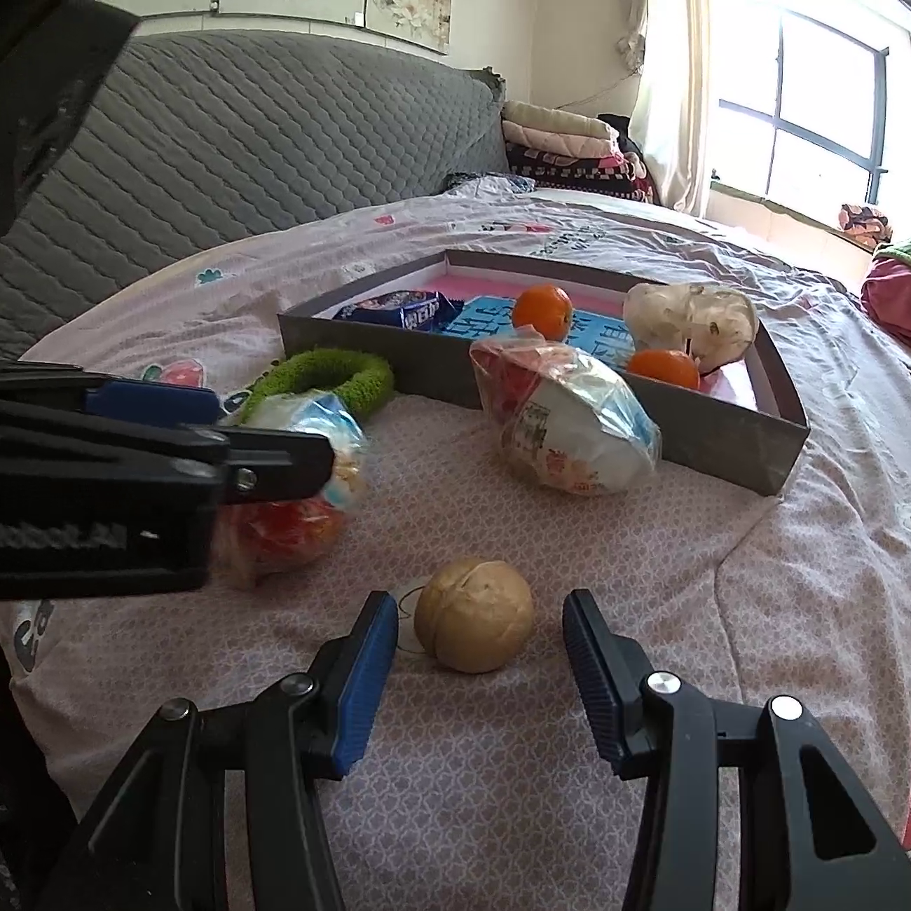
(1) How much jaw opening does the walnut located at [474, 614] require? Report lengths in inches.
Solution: The walnut located at [474, 614]: about 1.2 inches.
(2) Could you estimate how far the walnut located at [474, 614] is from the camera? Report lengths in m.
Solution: The camera is 0.107 meters from the walnut located at [474, 614].
